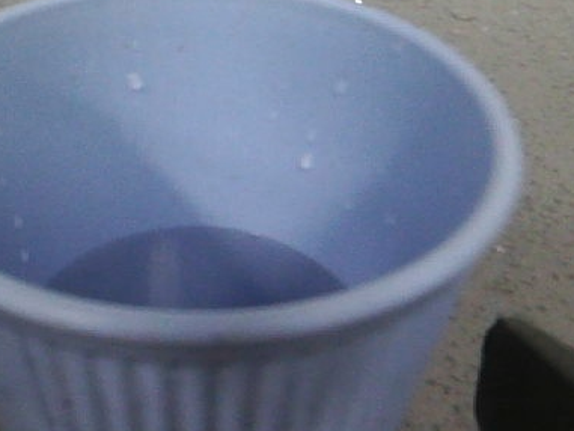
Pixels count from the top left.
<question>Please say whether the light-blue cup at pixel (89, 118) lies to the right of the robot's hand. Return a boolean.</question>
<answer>False</answer>
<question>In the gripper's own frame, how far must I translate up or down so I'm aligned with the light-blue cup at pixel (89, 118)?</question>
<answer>It's 0.032 metres up.</answer>
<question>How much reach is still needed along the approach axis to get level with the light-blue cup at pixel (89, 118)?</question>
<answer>0.037 metres from the fingertips.</answer>
